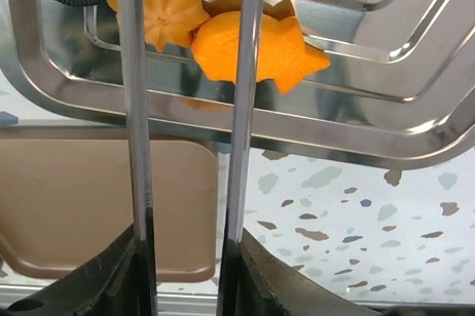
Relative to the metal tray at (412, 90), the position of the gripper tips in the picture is lower.
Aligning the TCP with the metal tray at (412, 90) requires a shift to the right.
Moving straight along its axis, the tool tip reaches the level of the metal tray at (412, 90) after 9 centimeters.
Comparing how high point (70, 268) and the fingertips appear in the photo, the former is lower.
